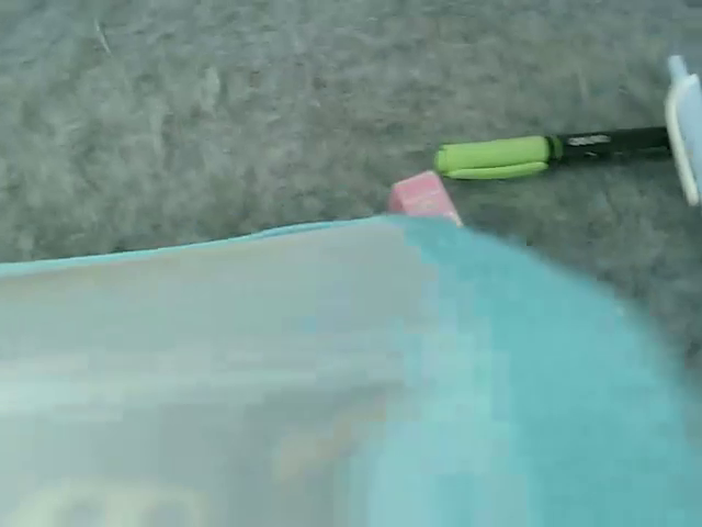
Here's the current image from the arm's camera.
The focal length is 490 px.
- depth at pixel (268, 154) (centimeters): 20.9
